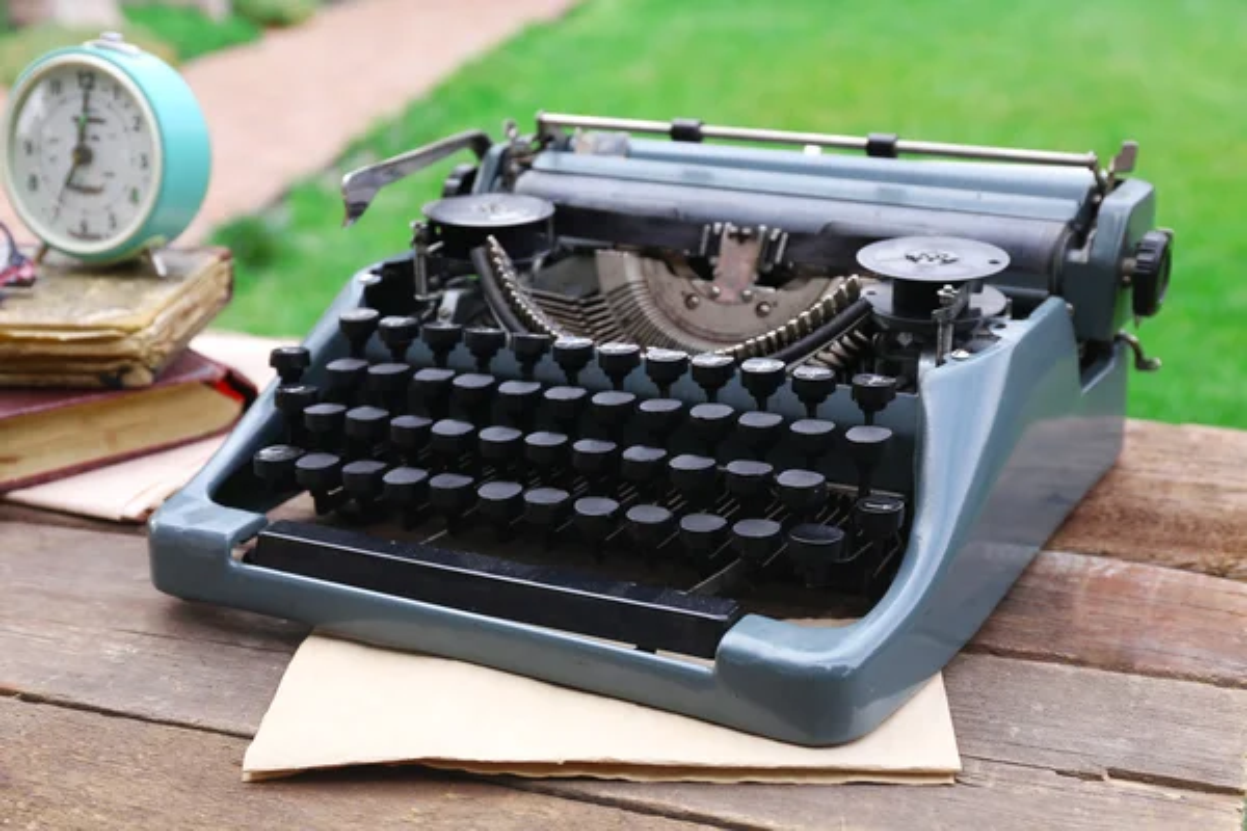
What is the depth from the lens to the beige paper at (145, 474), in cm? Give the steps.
Edges: (67, 513), (278, 339)
True span across the line of sight ≈ 11.4 cm
Span in pixels = √((278 - 67)² + (513 - 339)²) = 273 px
Focal length ≈ 2280 px
Depth = focal length × true span / span in pixels = 2280 × 11.4 / 273 = 95.2 cm
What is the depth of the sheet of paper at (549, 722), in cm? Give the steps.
Edges: (269, 708), (950, 708)
True span across the line of sight ≈ 22.2 cm
Span in pixels = 950 - 269 = 681 px
Depth = focal length × true span / span in pixels = 2280 × 22.2 / 681 = 74.3 cm
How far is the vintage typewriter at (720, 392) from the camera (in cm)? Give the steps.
Edges: (250, 411), (1119, 450)
True span across the line of sight ≈ 32.3 cm
Span in pixels = √((1119 - 250)² + (450 - 411)²) = 870 px
Depth = focal length × true span / span in pixels = 2280 × 32.3 / 870 = 84.6 cm
